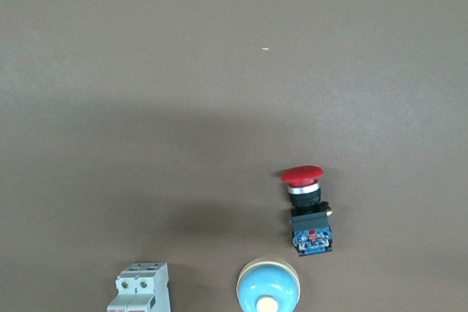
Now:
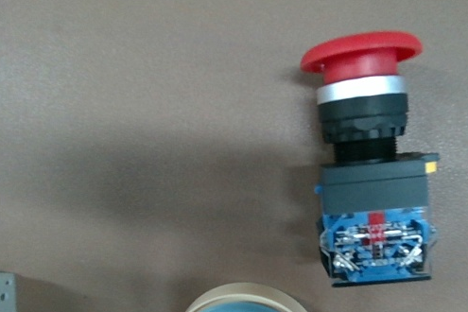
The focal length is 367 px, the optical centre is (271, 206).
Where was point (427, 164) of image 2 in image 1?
[327, 212]
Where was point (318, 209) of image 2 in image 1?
[292, 228]
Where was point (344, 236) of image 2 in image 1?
[301, 239]
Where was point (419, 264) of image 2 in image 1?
[328, 246]
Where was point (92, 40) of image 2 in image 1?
[193, 165]
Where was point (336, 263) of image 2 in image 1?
[299, 248]
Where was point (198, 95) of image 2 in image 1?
[239, 184]
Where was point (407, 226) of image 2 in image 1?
[322, 233]
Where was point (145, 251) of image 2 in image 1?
[222, 248]
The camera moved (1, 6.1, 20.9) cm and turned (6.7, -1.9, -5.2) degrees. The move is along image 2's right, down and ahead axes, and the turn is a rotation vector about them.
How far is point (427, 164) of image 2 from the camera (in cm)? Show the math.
Match in image 1: (327, 212)
Lens distortion: small
Without the rotation = (327, 212) rotated by (-6.7, 1.9, 5.2) degrees = (337, 261)
Disparity in y = 261 - 164 = 97 px
Pixels from centre = 261 - 206 = 55 px
Depth = (focal length * move down - pixels from centre * move ahead) / disparity = (367 * 6.1 - 55 * 20.9) / 97 = (2238.7 - 1149.5) / 97 = 1089.2 / 97 = 11.2 cm
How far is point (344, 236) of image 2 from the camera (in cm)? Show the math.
Match in image 1: (301, 239)
Lens distortion: small
Without the rotation = (301, 239) rotated by (-6.7, 1.9, 5.2) degrees = (309, 286)
Disparity in y = 286 - 236 = 50 px
Pixels from centre = 286 - 206 = 80 px
Depth = (focal length * move down - pixels from centre * move ahead) / disparity = (367 * 6.1 - 80 * 20.9) / 50 = (2238.7 - 1672) / 50 = 566.7 / 50 = 11.3 cm
